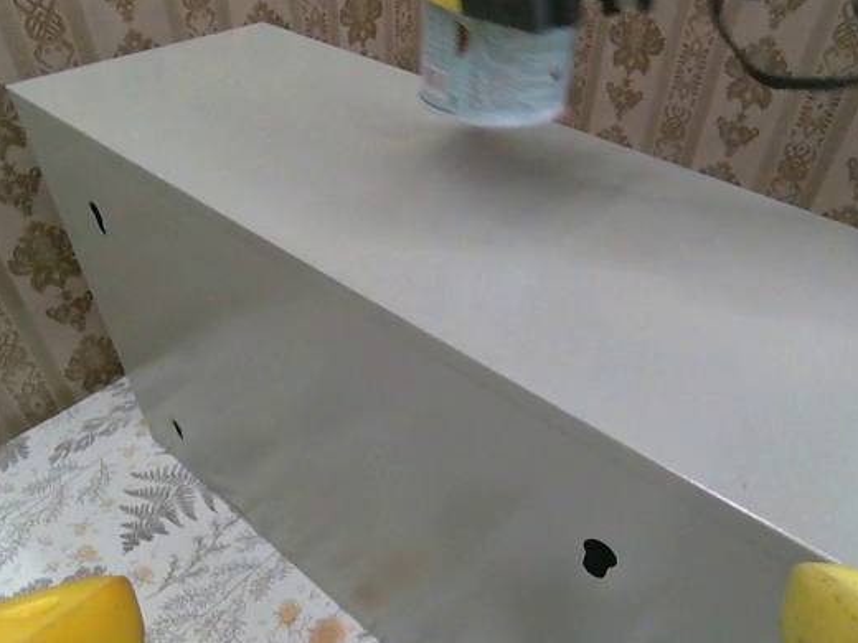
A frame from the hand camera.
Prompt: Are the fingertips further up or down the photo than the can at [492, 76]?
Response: down

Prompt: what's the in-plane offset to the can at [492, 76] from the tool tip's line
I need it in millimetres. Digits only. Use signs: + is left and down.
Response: -17, -64

